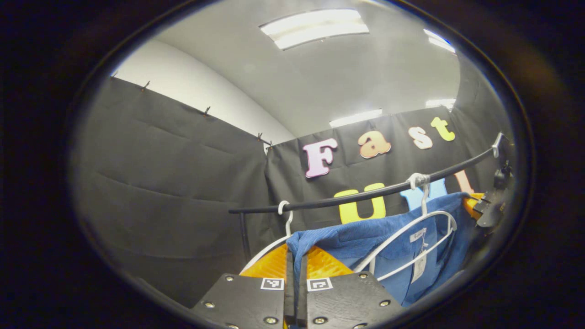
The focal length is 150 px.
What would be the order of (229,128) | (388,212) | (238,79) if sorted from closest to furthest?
(388,212)
(229,128)
(238,79)

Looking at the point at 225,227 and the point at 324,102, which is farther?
the point at 324,102

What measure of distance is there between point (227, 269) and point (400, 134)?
1.59 metres

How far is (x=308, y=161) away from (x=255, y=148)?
539 millimetres

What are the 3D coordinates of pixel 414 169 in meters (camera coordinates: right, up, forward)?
(0.814, -0.024, 0.726)

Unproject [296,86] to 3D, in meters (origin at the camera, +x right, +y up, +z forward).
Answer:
(0.065, 1.443, 2.004)

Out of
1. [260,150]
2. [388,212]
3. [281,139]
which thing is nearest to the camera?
[388,212]

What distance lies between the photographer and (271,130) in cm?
232.6

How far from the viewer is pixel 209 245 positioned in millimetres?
620

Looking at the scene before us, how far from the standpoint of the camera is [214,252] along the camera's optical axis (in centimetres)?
61.9

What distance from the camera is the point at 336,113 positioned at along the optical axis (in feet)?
8.70

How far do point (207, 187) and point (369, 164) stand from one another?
1076mm

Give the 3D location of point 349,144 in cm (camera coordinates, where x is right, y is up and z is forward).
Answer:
(44.0, 19.2, 105.4)

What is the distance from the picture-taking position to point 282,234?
0.92 meters

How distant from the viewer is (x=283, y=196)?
3.550 ft

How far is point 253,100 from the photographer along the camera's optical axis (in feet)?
7.21

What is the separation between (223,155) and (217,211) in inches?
18.30

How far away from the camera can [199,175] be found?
0.77 m

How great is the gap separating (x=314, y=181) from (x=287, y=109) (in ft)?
6.78

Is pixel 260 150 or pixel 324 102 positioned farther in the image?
pixel 324 102

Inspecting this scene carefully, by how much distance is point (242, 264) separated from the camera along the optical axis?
0.70 meters

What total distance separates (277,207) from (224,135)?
0.98m

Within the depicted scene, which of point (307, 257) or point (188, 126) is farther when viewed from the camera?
point (188, 126)
